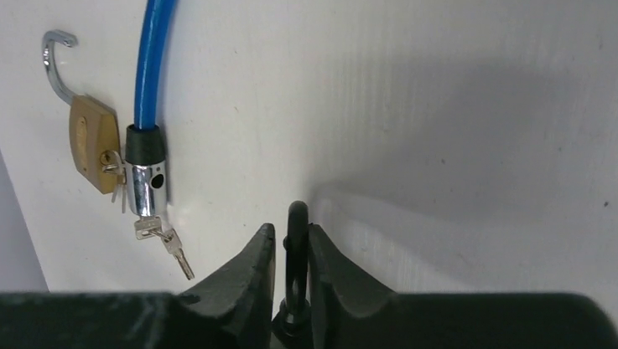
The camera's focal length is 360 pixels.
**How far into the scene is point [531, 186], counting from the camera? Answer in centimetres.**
11.2 centimetres.

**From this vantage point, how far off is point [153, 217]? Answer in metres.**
0.252 metres.

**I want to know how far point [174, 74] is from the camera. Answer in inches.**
8.1 inches.

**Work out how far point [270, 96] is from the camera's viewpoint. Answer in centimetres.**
16.7 centimetres.

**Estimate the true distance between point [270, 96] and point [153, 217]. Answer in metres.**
0.142 metres.

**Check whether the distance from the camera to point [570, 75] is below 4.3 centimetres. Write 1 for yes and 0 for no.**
0

